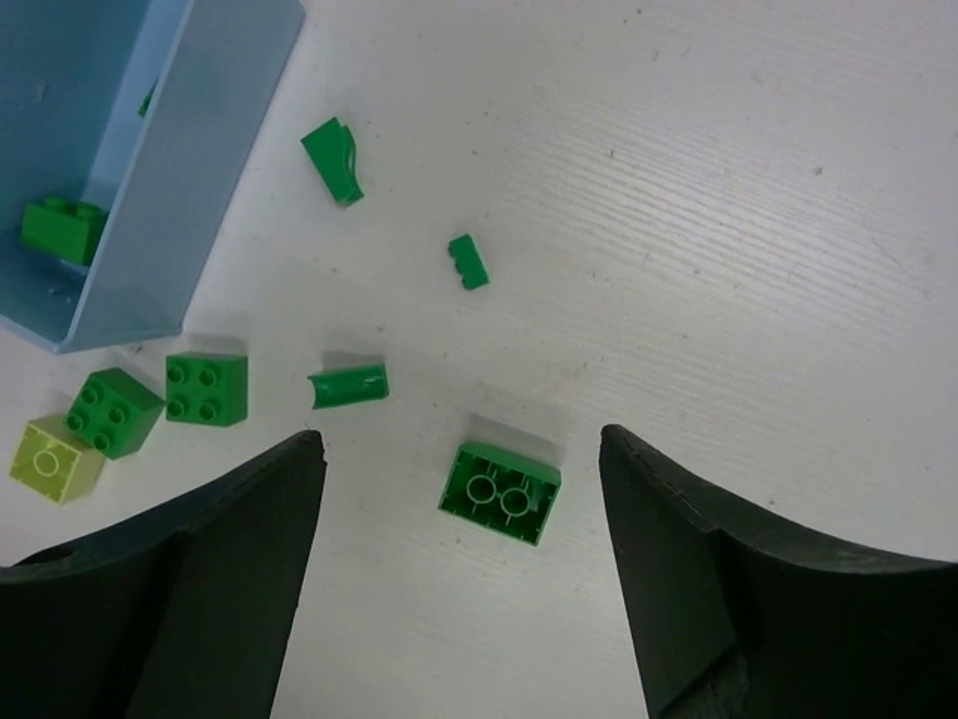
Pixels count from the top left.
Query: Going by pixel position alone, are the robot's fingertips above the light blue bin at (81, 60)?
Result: no
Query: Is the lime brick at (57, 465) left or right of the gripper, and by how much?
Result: left by 20.2cm
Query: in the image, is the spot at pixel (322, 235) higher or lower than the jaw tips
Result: higher
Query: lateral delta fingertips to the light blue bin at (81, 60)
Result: left by 16.5cm
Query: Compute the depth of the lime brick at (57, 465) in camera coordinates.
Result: around 28.7cm
